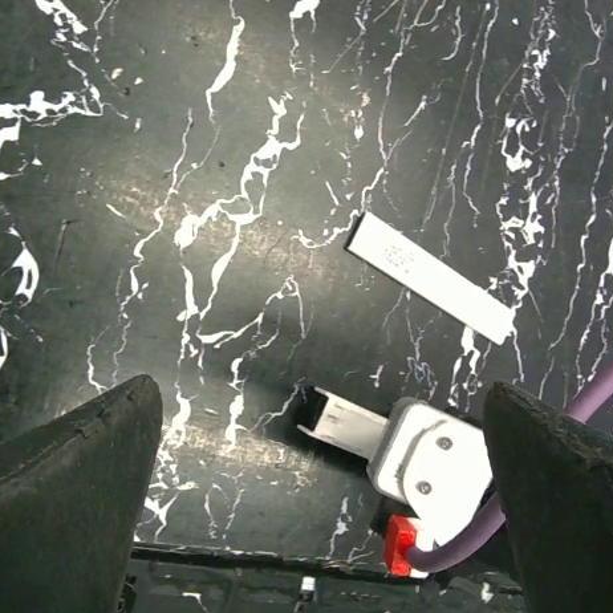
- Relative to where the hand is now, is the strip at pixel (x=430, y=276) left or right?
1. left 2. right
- 2
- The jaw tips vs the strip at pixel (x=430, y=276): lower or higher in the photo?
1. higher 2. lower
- 2
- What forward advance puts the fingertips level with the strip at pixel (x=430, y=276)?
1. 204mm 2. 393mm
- 1
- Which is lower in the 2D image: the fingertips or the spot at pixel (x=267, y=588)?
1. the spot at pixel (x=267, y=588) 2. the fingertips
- 1
